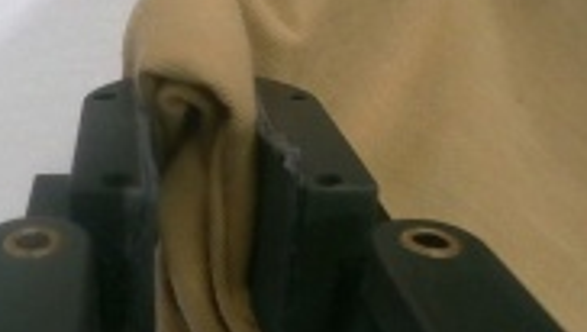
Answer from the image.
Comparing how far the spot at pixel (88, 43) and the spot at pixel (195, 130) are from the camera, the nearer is the spot at pixel (195, 130).
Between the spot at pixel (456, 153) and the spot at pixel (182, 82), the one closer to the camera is the spot at pixel (182, 82).
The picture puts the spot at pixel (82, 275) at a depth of 6.8 cm.
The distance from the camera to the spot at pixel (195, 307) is 10.0 cm.
